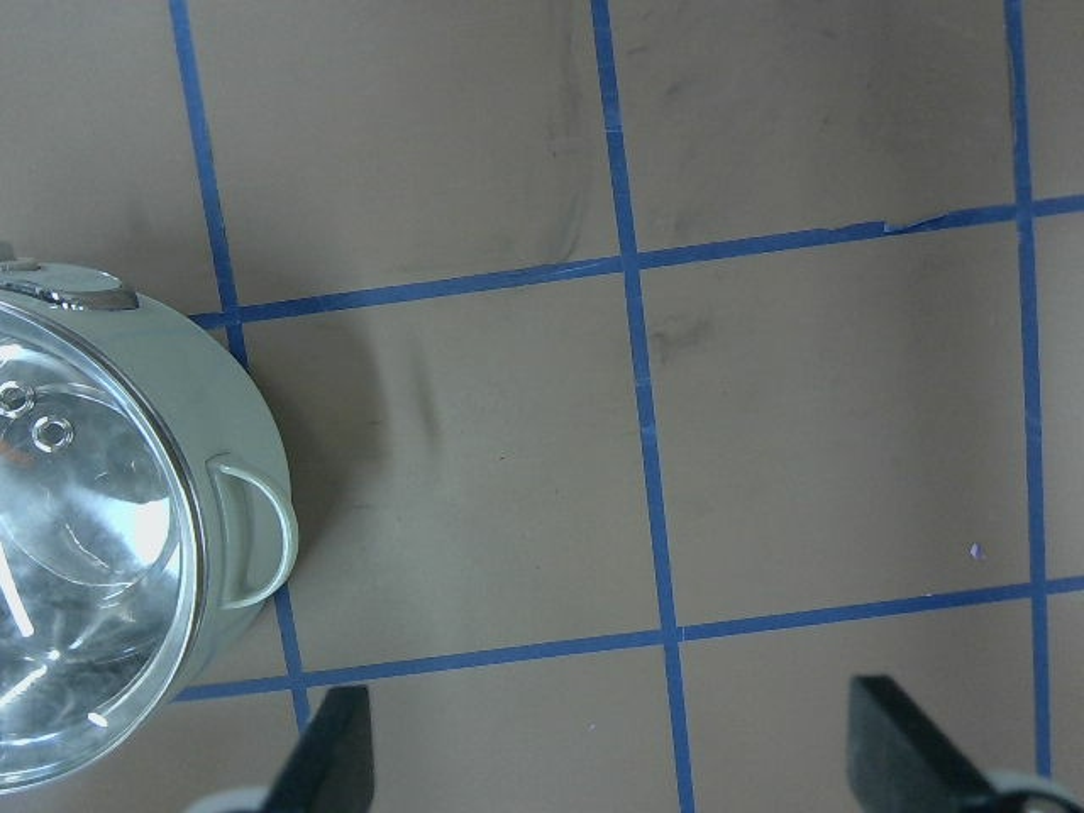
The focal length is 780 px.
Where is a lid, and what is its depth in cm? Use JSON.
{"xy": [99, 529], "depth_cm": 44.0}
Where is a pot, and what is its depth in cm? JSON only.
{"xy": [148, 525], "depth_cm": 44.2}
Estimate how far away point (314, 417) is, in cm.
48.3
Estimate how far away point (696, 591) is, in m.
0.50
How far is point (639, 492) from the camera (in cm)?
49.0
